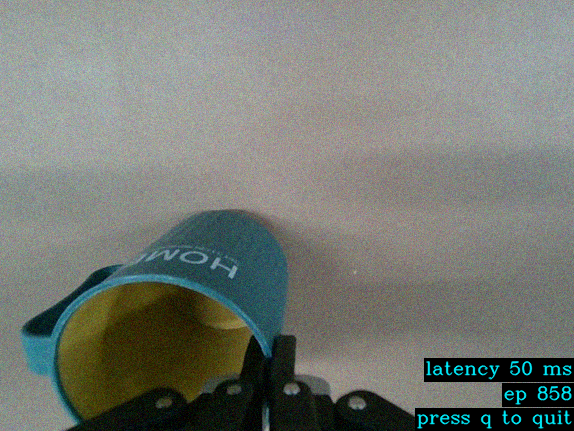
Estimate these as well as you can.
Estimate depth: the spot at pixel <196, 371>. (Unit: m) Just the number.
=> 0.21
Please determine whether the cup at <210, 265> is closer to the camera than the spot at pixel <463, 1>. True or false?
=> true
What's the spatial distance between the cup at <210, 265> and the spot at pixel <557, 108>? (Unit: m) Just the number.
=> 0.19
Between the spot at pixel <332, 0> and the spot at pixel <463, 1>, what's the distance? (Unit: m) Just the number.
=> 0.07
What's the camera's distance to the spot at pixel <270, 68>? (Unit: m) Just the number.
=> 0.21
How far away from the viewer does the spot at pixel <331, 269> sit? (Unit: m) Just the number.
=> 0.24
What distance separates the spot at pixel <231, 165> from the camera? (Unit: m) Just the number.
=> 0.23
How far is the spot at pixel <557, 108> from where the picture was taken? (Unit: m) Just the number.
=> 0.20
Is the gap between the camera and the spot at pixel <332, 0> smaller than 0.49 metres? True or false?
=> true
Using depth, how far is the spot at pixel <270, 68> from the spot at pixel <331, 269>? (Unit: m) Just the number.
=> 0.12
